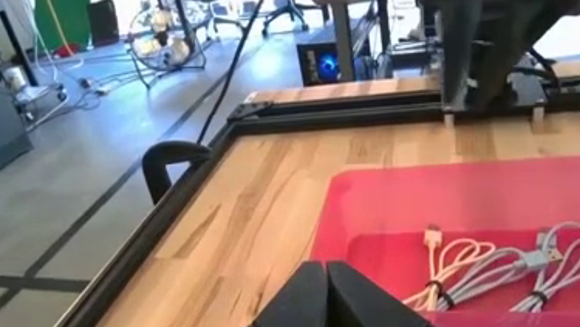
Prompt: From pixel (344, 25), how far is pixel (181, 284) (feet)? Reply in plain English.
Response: Around 5.3 feet, point to point.

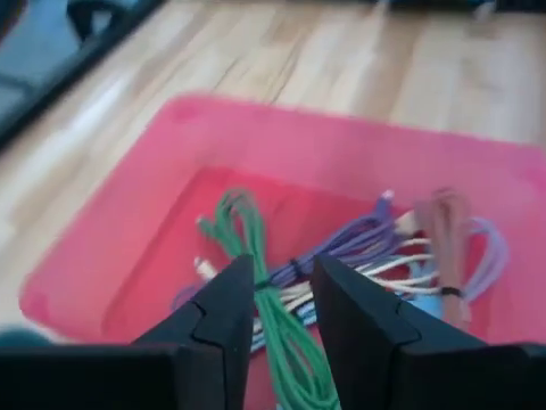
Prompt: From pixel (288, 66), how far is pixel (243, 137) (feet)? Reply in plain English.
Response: Around 0.5 feet, point to point.

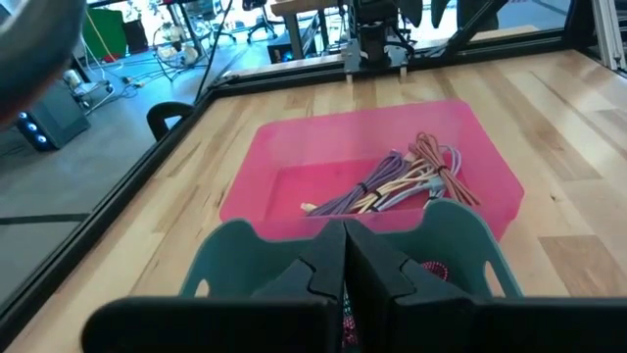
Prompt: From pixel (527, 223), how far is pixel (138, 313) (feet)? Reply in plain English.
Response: Around 1.2 feet, point to point.

